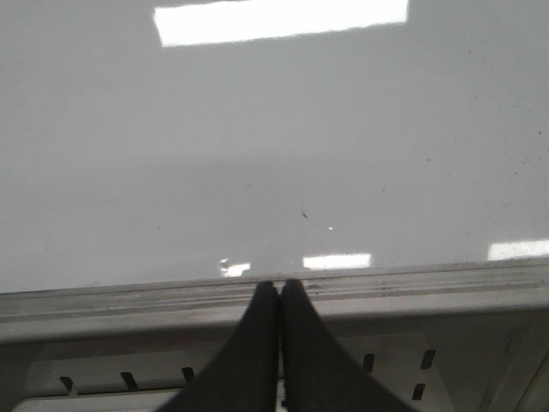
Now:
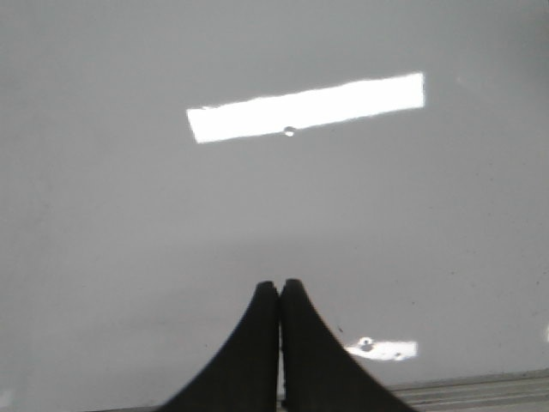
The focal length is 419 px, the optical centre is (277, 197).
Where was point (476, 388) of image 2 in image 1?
[438, 275]
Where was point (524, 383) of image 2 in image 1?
[487, 272]
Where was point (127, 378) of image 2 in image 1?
[70, 260]
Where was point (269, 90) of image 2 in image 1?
out of view
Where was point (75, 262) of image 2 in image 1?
[5, 132]
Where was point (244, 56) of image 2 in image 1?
out of view
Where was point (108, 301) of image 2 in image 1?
[45, 177]
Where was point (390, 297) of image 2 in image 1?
[359, 185]
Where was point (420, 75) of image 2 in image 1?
out of view
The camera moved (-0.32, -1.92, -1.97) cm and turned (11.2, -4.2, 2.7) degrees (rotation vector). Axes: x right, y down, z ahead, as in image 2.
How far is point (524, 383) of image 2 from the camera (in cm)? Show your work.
Same point in image 1: (487, 272)
Lens distortion: small
With the camera's turn undone = (487, 272) rotated by (-11.2, 4.2, -2.7) degrees = (546, 354)
Shift in y = 354 - 383 = -29 px
Pixels from centre = 354 - 197 = 157 px
Depth = (focal length * move down - pixels from centre * move ahead) / shift = (419 * (-1.92) - 157 * (-1.97)) / (-29) = (-804.48 - (-309.29)) / (-29) = -495.19 / (-29) = 17.1 cm
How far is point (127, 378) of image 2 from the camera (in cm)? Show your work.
Same point in image 1: (70, 260)
Lens distortion: small
With the camera's turn undone = (70, 260) rotated by (-11.2, 4.2, -2.7) degrees = (103, 353)
Shift in y = 353 - 378 = -25 px
Pixels from centre = 353 - 197 = 156 px
Depth = (focal length * move down - pixels from centre * move ahead) / shift = (419 * (-1.92) - 156 * (-1.97)) / (-25) = (-804.48 - (-307.32)) / (-25) = -497.16 / (-25) = 19.9 cm
